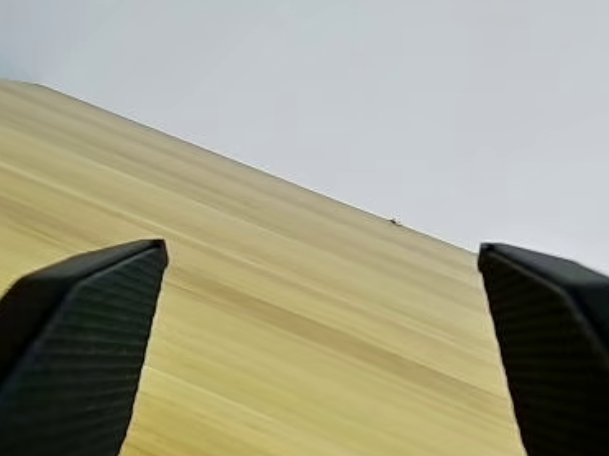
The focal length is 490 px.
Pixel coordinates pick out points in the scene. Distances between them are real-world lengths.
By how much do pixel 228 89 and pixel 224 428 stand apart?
0.554m

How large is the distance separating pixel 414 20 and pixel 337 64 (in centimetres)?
11.1

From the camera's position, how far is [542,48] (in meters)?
0.600

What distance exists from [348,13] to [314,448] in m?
0.554

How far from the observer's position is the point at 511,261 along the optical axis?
85mm

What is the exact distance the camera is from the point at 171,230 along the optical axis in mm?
412

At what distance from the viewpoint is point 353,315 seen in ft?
1.265

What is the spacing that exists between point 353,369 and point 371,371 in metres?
0.013

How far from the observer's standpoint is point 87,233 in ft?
1.158

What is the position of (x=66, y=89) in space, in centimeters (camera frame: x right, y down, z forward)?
(-35.3, -20.6, 72.9)

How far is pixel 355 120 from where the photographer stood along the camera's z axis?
0.670 metres

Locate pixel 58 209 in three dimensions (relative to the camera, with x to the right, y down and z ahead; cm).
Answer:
(-18.3, -1.4, 37.0)

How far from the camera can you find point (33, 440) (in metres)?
0.061

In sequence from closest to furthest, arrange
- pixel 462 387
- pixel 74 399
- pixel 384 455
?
pixel 74 399
pixel 384 455
pixel 462 387

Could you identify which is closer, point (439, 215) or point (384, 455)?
point (384, 455)

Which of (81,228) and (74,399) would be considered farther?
(81,228)

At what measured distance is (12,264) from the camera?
27.9cm

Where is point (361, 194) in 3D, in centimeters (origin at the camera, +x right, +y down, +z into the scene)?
(8.1, -4.8, 69.4)

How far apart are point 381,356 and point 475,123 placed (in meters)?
0.410

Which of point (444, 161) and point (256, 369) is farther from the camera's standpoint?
point (444, 161)

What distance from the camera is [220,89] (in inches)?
27.30

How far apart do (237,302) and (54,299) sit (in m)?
0.276

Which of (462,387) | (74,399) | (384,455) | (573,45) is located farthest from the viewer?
(573,45)
